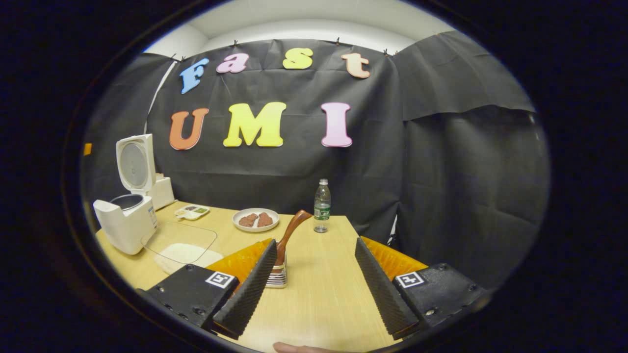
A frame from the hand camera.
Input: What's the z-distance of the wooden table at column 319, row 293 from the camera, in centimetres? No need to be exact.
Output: 26 centimetres
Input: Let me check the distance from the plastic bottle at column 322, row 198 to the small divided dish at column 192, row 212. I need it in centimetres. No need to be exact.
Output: 64 centimetres
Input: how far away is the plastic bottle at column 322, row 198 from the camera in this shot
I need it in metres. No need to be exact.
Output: 0.58 metres
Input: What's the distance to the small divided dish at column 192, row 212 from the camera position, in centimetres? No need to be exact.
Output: 59 centimetres
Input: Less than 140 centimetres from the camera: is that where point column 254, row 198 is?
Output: yep
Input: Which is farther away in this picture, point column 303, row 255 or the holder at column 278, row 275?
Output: point column 303, row 255
